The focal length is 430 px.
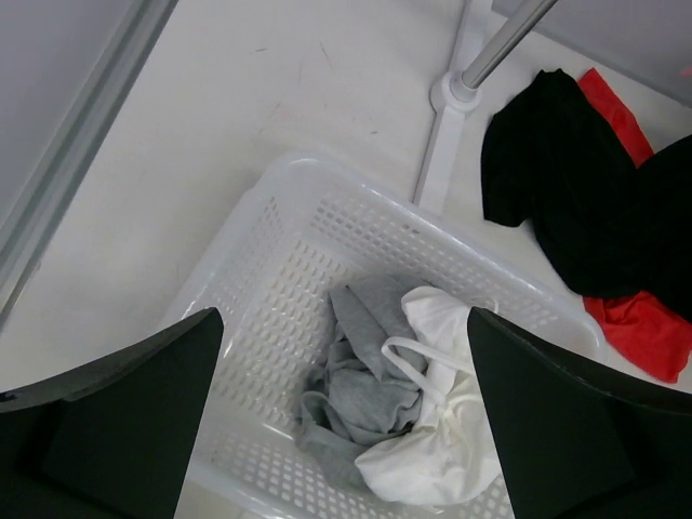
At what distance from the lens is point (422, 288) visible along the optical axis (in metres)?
0.36

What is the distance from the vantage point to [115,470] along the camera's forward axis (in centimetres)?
8.3

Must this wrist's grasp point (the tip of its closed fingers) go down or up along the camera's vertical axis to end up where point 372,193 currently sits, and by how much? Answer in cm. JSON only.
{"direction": "up", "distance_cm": 8.0}

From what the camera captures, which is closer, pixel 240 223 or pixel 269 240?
pixel 240 223

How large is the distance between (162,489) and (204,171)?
38.7 centimetres

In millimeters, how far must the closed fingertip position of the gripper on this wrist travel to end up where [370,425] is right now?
230

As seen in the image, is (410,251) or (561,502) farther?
(410,251)

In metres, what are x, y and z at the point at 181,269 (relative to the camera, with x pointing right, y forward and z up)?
(-0.165, 0.416, -0.003)

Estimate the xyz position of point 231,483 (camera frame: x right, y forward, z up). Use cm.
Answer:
(-8.1, 29.2, -15.1)

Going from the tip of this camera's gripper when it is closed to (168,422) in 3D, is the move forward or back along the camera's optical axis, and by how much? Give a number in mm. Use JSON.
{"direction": "back", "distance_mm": 43}

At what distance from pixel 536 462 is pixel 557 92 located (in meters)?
0.58

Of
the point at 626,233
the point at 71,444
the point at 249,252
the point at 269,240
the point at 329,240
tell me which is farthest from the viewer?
the point at 626,233

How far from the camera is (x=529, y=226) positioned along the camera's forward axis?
1.700 feet

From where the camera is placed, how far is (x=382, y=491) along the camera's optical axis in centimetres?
34.3

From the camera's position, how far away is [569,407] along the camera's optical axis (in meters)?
0.08

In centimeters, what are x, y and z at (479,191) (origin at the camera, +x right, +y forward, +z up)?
(15.9, 51.5, 9.0)

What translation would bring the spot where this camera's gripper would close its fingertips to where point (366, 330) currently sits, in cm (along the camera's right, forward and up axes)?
(1.6, 21.5, -3.8)

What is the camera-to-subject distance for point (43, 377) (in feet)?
1.21

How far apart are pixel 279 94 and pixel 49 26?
0.22m

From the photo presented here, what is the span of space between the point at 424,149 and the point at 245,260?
0.27 metres

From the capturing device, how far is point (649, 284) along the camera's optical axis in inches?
19.81

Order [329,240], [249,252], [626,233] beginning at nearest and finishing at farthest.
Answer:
[249,252], [329,240], [626,233]

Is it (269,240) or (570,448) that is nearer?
(570,448)

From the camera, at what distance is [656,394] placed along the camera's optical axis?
0.07m

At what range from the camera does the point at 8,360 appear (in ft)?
1.20

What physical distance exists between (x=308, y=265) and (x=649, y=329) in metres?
0.42

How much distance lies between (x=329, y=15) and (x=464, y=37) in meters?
0.17
